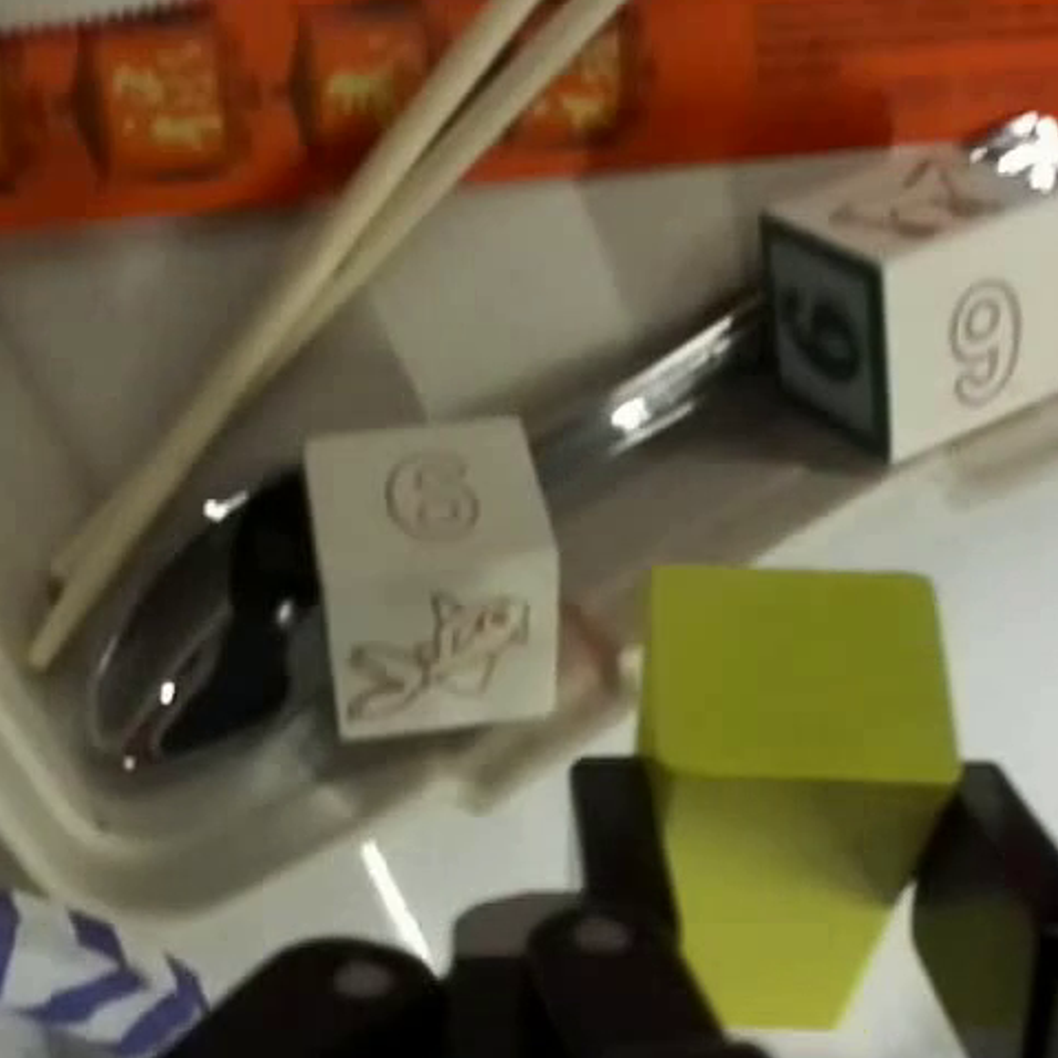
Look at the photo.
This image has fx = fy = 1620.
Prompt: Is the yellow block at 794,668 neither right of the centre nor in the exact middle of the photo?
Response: no

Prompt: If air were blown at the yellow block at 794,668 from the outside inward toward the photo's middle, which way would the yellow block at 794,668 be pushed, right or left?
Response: left

